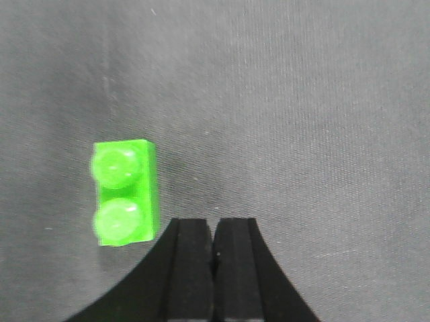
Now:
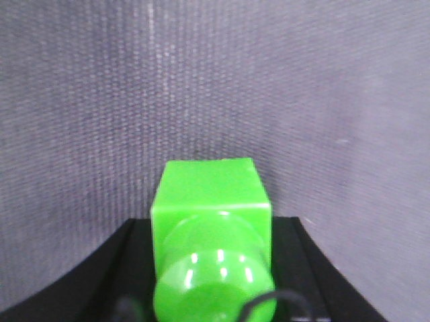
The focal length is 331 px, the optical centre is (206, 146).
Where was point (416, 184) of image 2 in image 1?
[249, 146]
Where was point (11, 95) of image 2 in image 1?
[52, 114]
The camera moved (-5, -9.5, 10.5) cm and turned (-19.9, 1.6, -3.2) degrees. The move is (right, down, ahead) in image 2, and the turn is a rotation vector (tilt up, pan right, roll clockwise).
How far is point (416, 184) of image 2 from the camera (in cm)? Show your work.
Match in image 1: (249, 146)
Lens distortion: small
Without the rotation = (249, 146) rotated by (19.9, -1.6, 3.2) degrees = (245, 29)
Disparity in x = 245 - 416 = -171 px
Pixels from centre = 245 - 206 = 39 px
Depth = (focal length * move right - pixels from centre * move ahead) / disparity = (331 * (-5) - 39 * 10.5) / (-171) = (-1655 - 409.5) / (-171) = -2064.5 / (-171) = 12.1 cm
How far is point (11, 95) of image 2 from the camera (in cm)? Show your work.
Match in image 1: (52, 114)
Lens distortion: small
Without the rotation = (52, 114) rotated by (19.9, -1.6, 3.2) degrees = (29, -23)
Disparity in y = -23 - 95 = -118 px
Pixels from centre = -23 - 146 = -169 px
Depth = (focal length * move down - pixels from centre * move ahead) / disparity = (331 * (-9.5) - (-169) * 10.5) / (-118) = (-3144.5 - (-1774.5)) / (-118) = -1370 / (-118) = 11.6 cm
